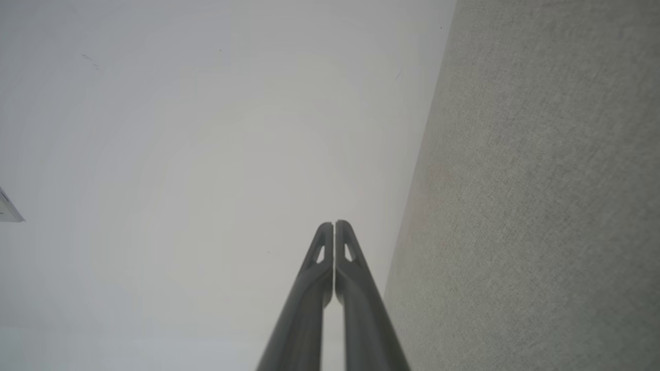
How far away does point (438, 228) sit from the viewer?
303 mm

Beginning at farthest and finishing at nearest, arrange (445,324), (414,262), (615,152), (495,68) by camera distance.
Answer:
(414,262) → (445,324) → (495,68) → (615,152)

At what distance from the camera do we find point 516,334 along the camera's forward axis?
17.5cm

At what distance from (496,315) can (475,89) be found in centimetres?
20.1

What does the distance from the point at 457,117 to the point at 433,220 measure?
126 mm

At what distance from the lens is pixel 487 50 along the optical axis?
226 millimetres

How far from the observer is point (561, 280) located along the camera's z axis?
0.144m

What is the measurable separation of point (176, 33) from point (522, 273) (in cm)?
54.3

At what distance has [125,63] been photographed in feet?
1.369

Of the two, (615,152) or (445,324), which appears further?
(445,324)

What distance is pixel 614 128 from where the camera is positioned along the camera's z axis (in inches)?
4.63

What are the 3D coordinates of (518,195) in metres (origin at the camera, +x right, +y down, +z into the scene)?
(0.135, 0.008, 0.179)

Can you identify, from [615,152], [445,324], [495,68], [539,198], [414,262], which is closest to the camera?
[615,152]

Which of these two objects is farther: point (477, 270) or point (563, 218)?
point (477, 270)

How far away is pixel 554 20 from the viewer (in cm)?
15.3

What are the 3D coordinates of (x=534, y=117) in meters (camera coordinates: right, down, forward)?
(0.137, -0.044, 0.167)

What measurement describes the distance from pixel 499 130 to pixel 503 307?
5.41 inches

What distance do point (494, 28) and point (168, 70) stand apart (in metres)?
0.472

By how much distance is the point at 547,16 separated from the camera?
0.159 m

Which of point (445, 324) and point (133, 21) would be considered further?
point (133, 21)

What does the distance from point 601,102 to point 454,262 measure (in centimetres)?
18.2

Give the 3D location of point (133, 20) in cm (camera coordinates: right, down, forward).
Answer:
(-31.7, -26.5, 39.5)

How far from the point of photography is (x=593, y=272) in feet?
0.415
